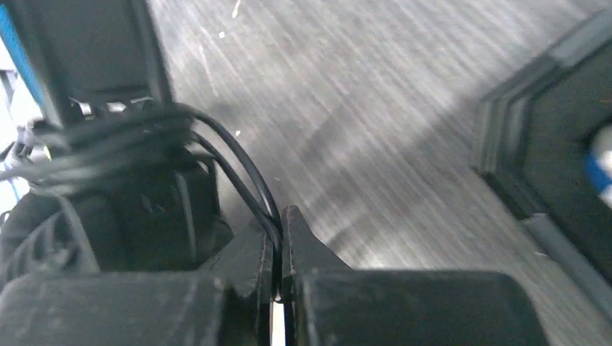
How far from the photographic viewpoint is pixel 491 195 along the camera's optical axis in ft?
0.44

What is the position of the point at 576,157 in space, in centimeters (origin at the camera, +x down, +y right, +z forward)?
(-0.3, 5.5, 7.6)

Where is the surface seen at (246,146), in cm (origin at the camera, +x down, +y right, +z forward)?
(-1.4, -3.3, 20.1)

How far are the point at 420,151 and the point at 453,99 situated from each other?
0.02m

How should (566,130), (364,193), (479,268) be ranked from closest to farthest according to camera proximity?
1. (566,130)
2. (479,268)
3. (364,193)

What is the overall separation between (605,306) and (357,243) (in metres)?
0.10

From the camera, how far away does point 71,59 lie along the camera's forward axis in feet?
0.33

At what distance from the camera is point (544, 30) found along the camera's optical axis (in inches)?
4.66

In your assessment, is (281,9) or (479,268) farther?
(281,9)

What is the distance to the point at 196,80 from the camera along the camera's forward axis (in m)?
0.22

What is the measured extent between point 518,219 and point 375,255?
3.35 inches

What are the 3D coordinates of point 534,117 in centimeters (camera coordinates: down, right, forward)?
(-1.2, 4.8, 7.9)

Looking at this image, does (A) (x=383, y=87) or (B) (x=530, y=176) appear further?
(A) (x=383, y=87)

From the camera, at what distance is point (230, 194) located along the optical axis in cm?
21.4

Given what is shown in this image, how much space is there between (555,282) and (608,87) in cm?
8.0

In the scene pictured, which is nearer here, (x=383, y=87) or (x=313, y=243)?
(x=313, y=243)

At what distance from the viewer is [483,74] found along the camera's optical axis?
0.13m

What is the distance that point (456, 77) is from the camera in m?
0.14

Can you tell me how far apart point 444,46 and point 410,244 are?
0.08 meters

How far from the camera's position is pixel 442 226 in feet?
0.47

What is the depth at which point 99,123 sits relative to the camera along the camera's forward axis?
105 mm

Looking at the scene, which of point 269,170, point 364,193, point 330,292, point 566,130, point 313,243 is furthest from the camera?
point 269,170

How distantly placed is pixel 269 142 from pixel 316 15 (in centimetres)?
6.6
